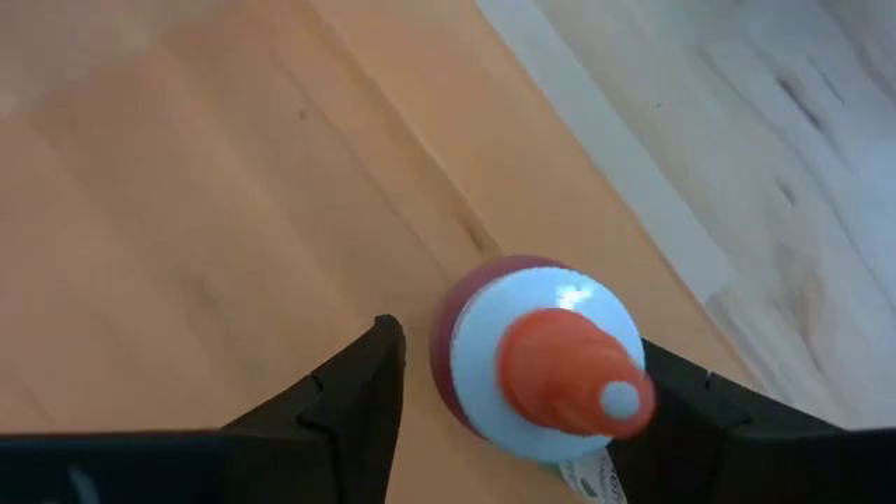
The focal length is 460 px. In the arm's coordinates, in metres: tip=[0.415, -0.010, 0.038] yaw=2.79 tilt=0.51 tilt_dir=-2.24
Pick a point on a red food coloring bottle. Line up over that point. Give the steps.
Red food coloring bottle: at (539, 357)
Where the gripper would land: (494, 332)
Gap right in the image ≈ -0.006 m (as if seen from straight overhead; perspective puts the point's pixel right of the landing spot)
Gap up in the image ≈ -0.002 m
Image right, in the arm's axes = (cos(yaw), sin(yaw)) = (cos(2.79), sin(2.79)) = (-0.939, 0.344)
Image up, in the arm's axes = (-sin(yaw), cos(yaw)) = (-0.344, -0.939)
Move = gap right × image right + gap up × image up = -0.006 × (-0.939, 0.344) + (-0.002) × (-0.344, -0.939) = (0.006, 0.000) m
Goal = tip + move = (0.415, -0.010) + (0.006, 0.000) = (0.421, -0.010) m
Length of the move = √(0.006² + 0.000²) = 0.006 m
Already lined up (within 0.02 m)? 0.006 < 0.02, so yes
